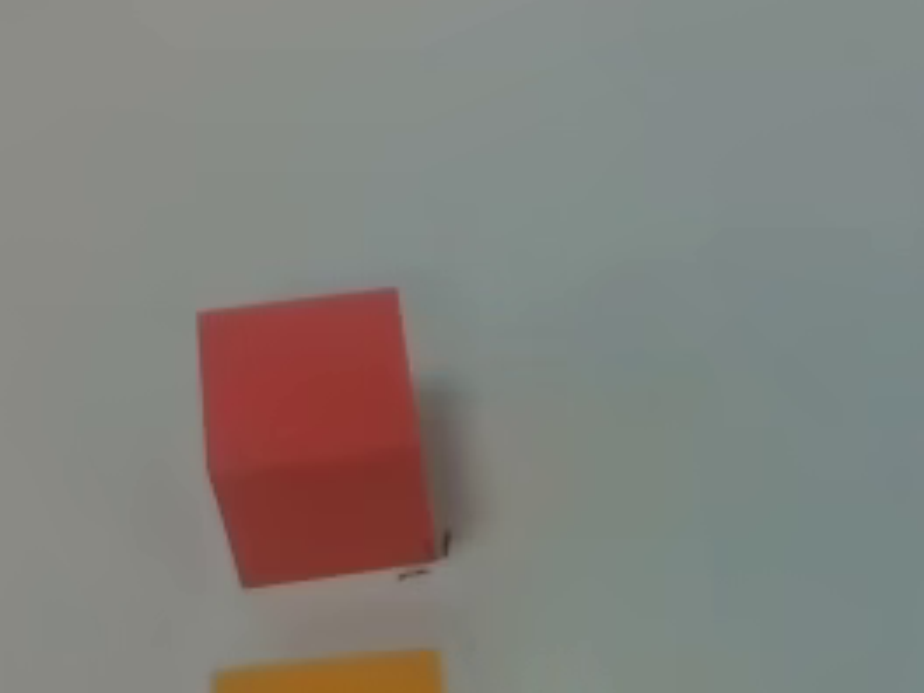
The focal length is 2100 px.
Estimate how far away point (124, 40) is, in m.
0.519
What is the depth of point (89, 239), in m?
0.482
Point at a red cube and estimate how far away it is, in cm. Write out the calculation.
Location: (306, 383)
Edge pixels: (293, 303), (332, 576)
Size in the image = sqrt((332 - 293)^2 + (576 - 303)^2) = 276 px
Actual size ≈ 5.5 cm
Distance from the camera = focal length * actual size / size in the image = 2100 * 5.5 / 276 = 41.8 cm
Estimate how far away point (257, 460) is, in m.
0.395
